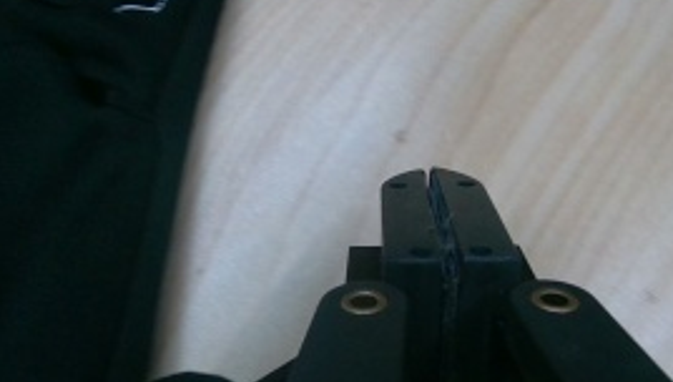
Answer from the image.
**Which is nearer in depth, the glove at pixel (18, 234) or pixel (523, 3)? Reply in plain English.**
The glove at pixel (18, 234) and pixel (523, 3) differ in depth, and the closer of them is the glove at pixel (18, 234).

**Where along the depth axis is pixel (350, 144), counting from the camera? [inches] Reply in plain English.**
Pixel (350, 144) appears at a camera distance of 5.9 in.

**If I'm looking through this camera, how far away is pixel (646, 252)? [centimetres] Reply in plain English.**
Seen from the camera, pixel (646, 252) lies at a depth of 13.1 cm.

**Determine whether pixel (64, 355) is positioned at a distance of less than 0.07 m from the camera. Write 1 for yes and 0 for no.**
0

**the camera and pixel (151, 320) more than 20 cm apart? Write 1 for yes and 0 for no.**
0

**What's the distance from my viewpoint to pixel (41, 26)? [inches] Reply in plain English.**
The camera is separated from pixel (41, 26) by 5.7 in.

